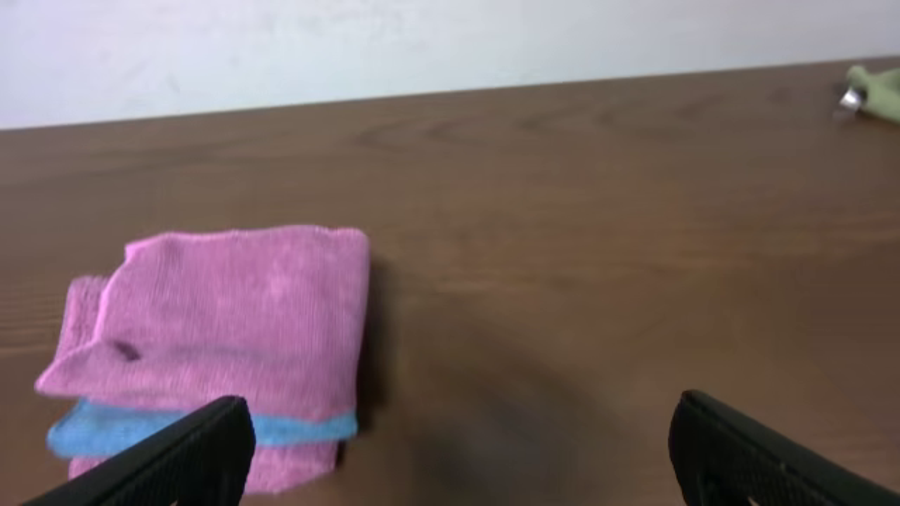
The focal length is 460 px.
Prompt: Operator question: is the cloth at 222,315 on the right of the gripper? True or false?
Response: False

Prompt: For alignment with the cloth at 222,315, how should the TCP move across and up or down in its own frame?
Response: Left 0.130 meters and down 0.072 meters

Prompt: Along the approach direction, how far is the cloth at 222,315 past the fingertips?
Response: 0.144 meters

